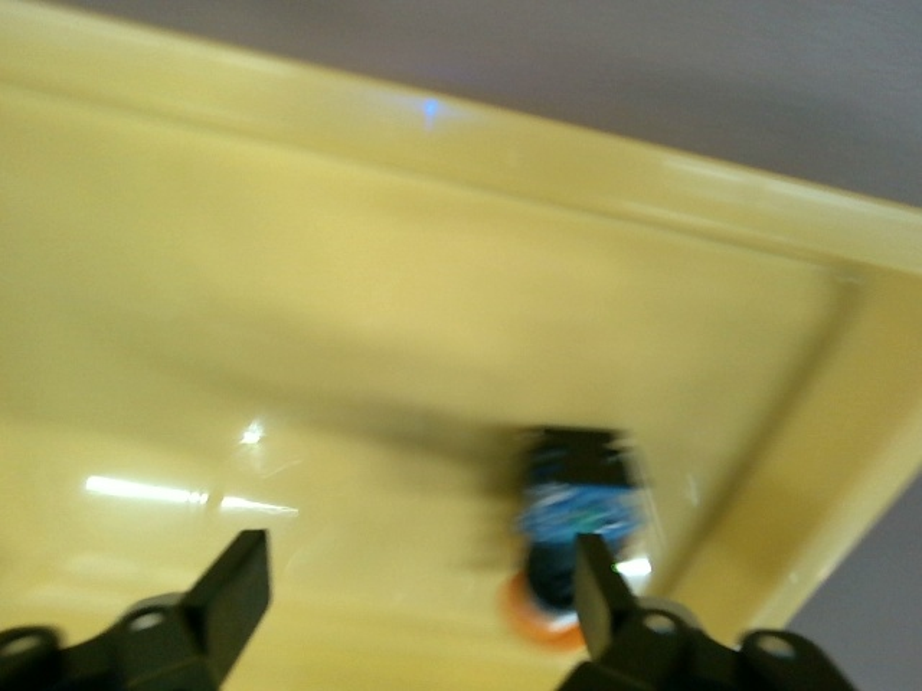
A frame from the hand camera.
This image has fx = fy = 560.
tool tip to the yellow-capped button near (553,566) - 4.9 cm
